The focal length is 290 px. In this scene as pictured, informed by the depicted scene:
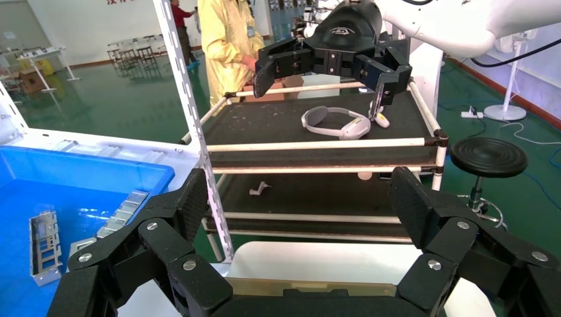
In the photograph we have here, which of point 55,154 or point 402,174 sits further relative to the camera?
point 55,154

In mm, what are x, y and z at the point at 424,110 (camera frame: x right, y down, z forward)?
(609, -219, 1220)

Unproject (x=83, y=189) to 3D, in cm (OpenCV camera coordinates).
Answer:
(-38.0, 5.4, 54.9)

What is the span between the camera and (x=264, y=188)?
1546mm

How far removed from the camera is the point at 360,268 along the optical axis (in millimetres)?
709

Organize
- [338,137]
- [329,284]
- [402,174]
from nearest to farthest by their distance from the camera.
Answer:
[402,174] < [329,284] < [338,137]

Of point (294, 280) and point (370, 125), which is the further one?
point (370, 125)

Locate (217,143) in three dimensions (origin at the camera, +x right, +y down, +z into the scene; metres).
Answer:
(-0.290, -0.084, 1.310)

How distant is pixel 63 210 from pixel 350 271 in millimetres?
617

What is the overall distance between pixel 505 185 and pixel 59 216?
257.3 centimetres

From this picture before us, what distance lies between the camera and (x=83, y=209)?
1.660 feet

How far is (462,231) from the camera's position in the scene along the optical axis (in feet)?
0.33

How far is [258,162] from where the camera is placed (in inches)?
46.36

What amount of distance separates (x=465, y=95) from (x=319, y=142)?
3.17 m

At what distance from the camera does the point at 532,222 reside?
1.79 m

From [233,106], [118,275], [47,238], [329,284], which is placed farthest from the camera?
[233,106]

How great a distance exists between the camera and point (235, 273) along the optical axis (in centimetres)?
72.6

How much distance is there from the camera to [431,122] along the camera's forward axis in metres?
1.11

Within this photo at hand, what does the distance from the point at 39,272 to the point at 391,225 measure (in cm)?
123.9

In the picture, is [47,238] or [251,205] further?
[251,205]

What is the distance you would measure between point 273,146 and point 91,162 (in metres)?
0.69

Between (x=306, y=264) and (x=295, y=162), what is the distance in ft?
1.60

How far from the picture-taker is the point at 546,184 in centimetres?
210.5
